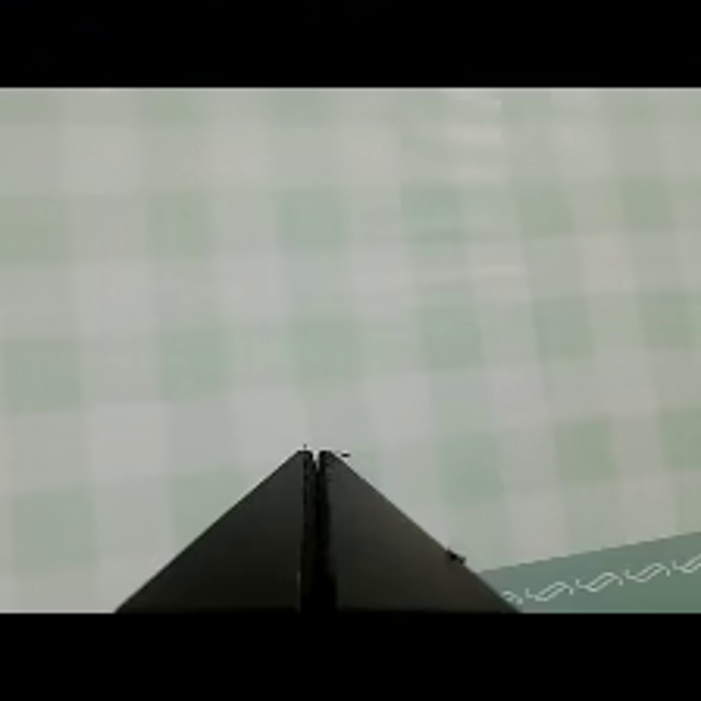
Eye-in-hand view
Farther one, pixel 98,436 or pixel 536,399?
Pixel 536,399 is the more distant one.
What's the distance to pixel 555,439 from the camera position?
I'd estimate 458 millimetres.
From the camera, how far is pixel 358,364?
433 millimetres or so.
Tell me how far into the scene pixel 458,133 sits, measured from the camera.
Pixel 458,133 sits about 476 millimetres away.
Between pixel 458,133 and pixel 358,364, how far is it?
They're about 166 millimetres apart.
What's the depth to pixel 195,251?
About 420 millimetres from the camera.
